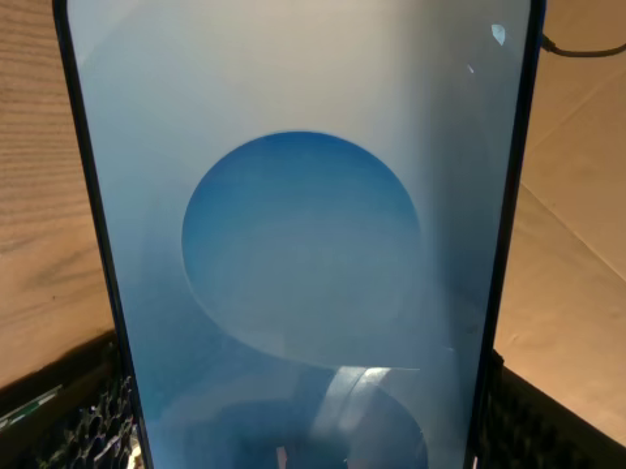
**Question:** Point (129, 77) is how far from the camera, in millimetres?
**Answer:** 70 millimetres

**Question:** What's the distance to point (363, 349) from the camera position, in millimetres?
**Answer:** 87 millimetres

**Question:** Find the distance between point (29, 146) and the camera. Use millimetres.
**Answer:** 167 millimetres

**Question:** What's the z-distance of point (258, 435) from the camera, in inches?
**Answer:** 3.7 inches

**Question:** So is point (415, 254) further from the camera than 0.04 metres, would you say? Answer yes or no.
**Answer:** yes

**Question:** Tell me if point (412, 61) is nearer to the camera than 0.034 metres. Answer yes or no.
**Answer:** no

